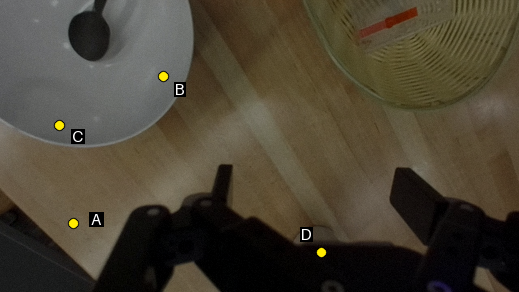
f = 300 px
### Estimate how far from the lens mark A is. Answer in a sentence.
That's 33.5 cm.

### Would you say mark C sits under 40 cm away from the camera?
yes

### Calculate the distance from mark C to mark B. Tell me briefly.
Close to 8.8 cm.

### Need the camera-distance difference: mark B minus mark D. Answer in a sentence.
Depth difference is 15.3 cm.

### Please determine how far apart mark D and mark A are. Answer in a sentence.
I get 33.9 cm.

